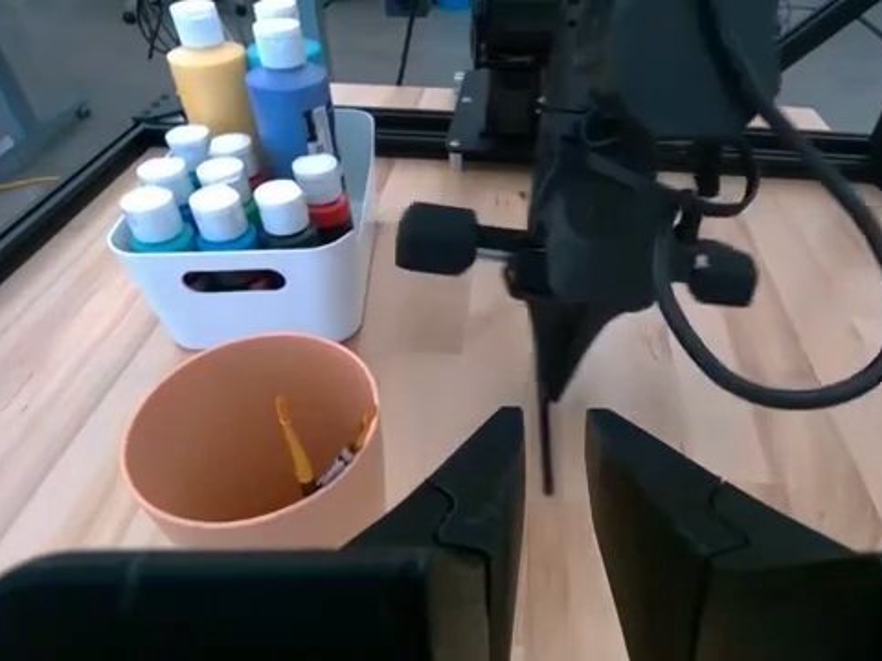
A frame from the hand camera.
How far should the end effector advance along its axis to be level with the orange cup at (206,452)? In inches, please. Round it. 3
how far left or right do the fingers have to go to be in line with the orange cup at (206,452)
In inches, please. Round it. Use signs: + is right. -4
